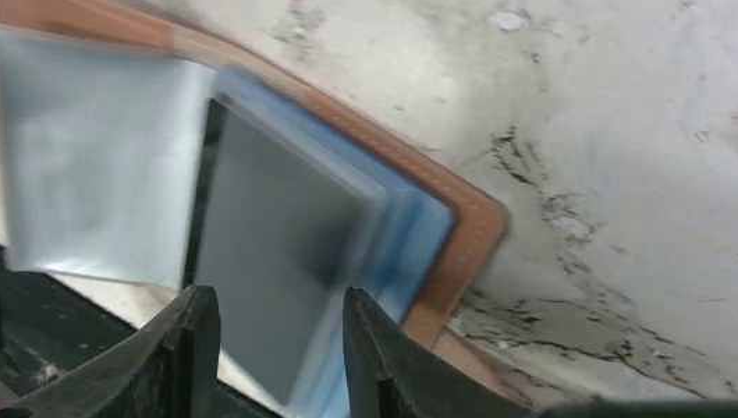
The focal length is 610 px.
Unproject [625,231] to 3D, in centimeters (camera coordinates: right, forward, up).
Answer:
(5.2, 12.8, -0.5)

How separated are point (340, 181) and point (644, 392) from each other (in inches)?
3.26

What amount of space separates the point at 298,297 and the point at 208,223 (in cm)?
3.7

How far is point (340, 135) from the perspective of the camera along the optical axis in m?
0.153

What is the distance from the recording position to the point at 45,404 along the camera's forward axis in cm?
7.3

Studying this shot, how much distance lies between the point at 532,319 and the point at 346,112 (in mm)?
67

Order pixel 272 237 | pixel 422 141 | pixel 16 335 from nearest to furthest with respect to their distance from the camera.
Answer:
pixel 422 141 → pixel 272 237 → pixel 16 335

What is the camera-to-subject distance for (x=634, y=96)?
11.8 centimetres

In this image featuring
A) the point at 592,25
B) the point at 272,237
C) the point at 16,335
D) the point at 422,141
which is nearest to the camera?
the point at 592,25

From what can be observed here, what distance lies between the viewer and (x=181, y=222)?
189mm

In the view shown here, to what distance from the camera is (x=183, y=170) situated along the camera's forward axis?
18.0cm

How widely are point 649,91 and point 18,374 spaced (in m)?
0.383

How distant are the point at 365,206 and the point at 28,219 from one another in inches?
4.46

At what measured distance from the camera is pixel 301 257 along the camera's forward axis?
164 millimetres

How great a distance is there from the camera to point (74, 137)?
0.564ft

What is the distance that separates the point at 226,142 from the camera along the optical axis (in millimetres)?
164

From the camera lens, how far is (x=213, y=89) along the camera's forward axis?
163 mm

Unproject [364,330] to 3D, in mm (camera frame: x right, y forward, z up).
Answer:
(-1, 112, -22)

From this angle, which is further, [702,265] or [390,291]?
[390,291]

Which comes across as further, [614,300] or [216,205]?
[216,205]

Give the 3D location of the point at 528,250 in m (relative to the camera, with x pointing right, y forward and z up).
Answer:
(0.036, 0.141, -0.009)

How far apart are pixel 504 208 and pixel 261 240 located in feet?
0.225

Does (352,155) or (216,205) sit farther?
(216,205)
